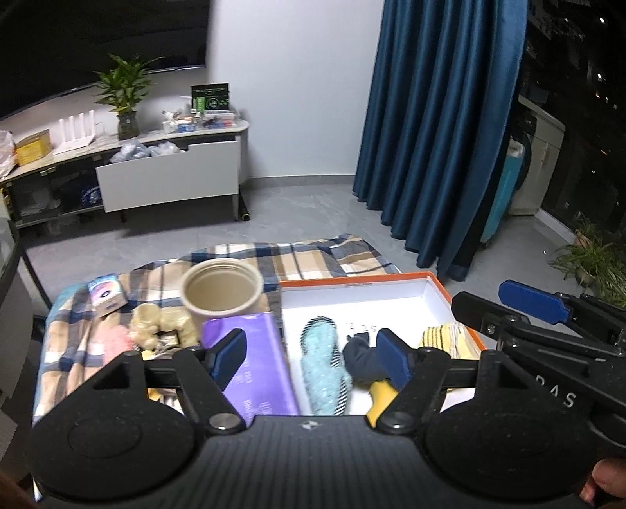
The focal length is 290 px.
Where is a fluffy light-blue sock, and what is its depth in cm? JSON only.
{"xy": [322, 362], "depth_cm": 28.9}
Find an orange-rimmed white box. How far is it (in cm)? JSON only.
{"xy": [430, 278], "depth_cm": 40.0}
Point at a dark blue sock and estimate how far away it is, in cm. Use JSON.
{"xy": [362, 358], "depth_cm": 27.6}
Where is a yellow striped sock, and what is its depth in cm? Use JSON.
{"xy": [444, 337], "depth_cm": 29.8}
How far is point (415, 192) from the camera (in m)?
1.152
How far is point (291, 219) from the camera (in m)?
1.368
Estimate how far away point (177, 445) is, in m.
0.047
